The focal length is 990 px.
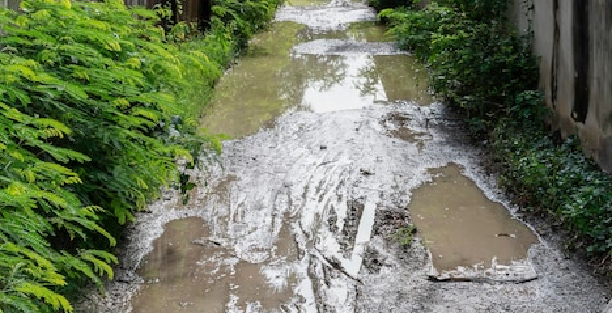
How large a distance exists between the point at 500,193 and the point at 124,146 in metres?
3.21

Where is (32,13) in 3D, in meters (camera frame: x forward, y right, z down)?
(6.34, -1.74, -0.91)

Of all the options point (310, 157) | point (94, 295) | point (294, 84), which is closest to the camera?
point (94, 295)

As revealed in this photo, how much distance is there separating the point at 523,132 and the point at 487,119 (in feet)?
3.30

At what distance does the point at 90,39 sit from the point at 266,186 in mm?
2214

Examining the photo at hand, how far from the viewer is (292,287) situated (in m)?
6.08

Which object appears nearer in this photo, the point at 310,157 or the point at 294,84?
the point at 310,157

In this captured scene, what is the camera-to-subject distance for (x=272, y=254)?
21.8ft

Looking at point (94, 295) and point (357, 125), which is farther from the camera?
point (357, 125)

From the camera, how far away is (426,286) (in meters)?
6.06

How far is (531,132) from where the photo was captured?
28.5ft

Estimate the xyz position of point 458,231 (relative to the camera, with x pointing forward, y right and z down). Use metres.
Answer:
(7.06, 1.09, 0.53)

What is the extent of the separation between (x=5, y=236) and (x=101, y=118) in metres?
1.67

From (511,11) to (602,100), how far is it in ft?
11.1

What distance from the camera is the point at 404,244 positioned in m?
6.73

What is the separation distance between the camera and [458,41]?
34.3ft

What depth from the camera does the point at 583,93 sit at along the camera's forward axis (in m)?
7.73

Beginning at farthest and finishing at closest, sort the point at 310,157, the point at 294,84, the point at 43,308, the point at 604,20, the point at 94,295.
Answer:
the point at 294,84
the point at 310,157
the point at 604,20
the point at 94,295
the point at 43,308

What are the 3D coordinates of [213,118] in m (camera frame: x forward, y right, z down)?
(10.51, -0.98, -0.40)

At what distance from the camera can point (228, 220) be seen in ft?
24.0

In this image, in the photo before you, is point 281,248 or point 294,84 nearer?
point 281,248

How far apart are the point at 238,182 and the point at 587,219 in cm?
299

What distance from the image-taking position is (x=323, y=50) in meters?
15.4
